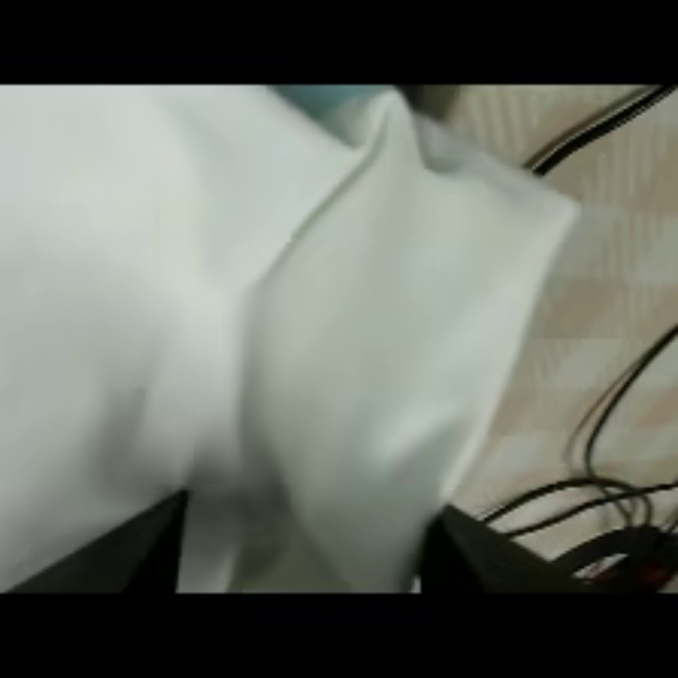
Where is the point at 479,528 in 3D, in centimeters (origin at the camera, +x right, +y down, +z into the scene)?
(4.4, 3.6, 16.6)

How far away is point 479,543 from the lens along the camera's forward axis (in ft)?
0.51

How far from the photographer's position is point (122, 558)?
0.15 metres

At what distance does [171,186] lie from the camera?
0.20 metres

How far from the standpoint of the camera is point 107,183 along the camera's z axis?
0.19 m

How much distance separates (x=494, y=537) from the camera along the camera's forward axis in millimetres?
162

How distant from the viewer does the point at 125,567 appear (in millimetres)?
144

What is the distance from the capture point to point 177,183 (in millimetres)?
199

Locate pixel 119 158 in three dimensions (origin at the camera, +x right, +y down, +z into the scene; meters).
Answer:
(-0.047, -0.059, 0.188)

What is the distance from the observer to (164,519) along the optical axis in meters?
0.17

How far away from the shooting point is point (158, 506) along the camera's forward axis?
0.591 ft
